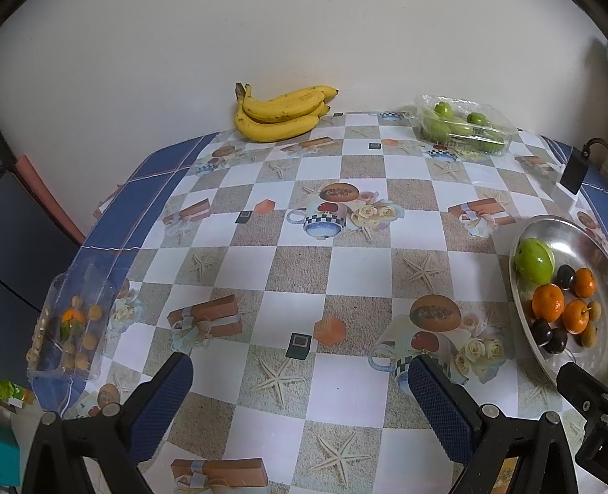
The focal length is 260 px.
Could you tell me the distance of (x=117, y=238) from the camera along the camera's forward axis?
421mm

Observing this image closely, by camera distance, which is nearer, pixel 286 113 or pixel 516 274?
pixel 516 274

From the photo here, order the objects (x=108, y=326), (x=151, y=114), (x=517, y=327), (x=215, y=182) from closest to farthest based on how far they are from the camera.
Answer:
1. (x=517, y=327)
2. (x=108, y=326)
3. (x=215, y=182)
4. (x=151, y=114)

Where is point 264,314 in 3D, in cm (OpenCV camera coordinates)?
(-4.0, 6.9, 25.8)

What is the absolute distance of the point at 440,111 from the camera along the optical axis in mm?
410

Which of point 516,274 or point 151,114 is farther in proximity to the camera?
point 151,114

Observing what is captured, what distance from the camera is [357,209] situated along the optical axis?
325mm

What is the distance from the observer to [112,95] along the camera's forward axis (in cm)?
51.1

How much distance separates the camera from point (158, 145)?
64.9 cm

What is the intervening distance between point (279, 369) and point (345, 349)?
0.207 feet

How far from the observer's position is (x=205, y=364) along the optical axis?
0.767ft

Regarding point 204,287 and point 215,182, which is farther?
point 215,182

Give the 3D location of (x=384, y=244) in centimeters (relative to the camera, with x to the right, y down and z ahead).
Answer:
(9.1, -0.5, 28.6)

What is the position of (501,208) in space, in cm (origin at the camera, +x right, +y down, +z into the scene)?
(27.3, -6.2, 28.4)

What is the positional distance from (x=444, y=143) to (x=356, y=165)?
182mm

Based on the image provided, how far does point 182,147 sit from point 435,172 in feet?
1.950

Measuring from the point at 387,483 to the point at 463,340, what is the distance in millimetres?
145

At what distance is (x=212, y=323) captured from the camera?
0.863 feet

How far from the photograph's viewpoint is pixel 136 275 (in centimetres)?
34.1

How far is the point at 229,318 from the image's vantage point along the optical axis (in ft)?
0.863

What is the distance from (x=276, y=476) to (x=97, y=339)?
1.033 ft

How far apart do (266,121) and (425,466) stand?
0.568m

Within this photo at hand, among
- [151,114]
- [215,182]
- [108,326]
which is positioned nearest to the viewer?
[108,326]
